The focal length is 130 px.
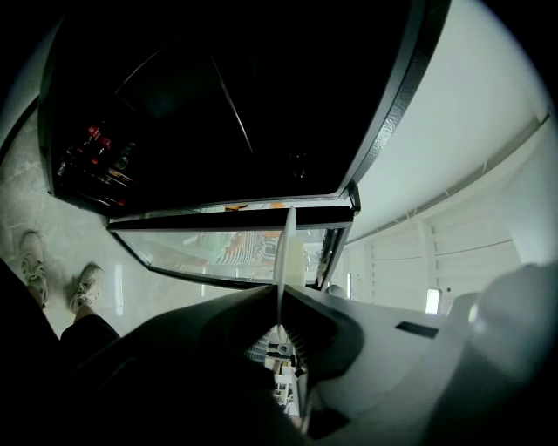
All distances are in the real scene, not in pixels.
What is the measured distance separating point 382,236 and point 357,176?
2.925 metres

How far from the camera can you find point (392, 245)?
202.8 cm

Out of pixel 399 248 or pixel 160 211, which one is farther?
pixel 399 248

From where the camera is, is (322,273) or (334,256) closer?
(334,256)

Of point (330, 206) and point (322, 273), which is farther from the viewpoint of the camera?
point (322, 273)

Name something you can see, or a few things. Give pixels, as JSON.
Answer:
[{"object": "plate", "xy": [285, 247]}, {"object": "door", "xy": [227, 247]}]

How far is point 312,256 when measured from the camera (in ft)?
1.159

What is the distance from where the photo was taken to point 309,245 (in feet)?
1.063

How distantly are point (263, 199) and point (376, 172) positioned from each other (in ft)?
3.310

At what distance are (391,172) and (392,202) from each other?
2.288 ft

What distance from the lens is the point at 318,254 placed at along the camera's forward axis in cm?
33.9

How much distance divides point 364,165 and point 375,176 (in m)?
1.009

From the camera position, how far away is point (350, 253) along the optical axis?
3867 mm

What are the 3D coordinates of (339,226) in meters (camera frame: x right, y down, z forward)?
(0.116, 0.006, 0.234)

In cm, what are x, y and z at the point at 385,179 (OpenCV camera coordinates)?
(89.1, -36.2, 87.7)

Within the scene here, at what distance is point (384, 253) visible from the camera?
228.1 centimetres

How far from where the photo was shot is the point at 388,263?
2123 millimetres

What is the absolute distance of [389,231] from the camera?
6.394ft
